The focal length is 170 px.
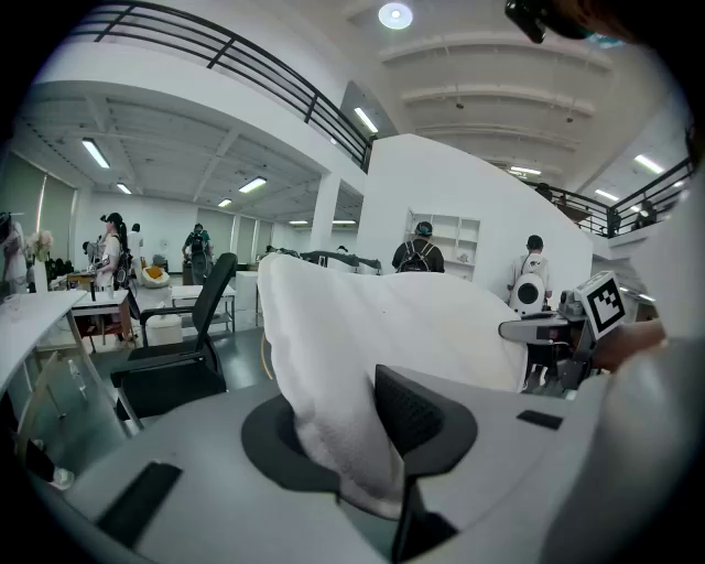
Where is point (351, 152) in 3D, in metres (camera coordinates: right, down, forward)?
(-0.028, -2.387, 2.617)

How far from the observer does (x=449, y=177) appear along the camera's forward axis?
2082mm

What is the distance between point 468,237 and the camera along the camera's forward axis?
1982 mm

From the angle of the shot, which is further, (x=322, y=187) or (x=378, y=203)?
(x=378, y=203)

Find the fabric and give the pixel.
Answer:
[340,418]

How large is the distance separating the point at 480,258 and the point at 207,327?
268.6 cm

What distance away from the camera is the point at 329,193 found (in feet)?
7.68

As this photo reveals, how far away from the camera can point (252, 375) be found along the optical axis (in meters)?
1.14

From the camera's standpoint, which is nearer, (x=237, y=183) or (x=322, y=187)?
(x=322, y=187)

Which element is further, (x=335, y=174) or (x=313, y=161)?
(x=335, y=174)

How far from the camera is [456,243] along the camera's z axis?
2026 mm

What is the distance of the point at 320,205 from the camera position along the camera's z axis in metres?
2.41

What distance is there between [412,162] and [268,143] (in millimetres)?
2220

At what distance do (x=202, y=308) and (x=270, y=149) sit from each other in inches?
106.55

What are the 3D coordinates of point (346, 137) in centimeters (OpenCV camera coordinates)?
(-12.4, -255.5, 238.9)

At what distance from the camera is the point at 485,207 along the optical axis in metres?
1.85

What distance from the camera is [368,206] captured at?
2.87 meters

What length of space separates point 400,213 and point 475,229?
45.81 inches
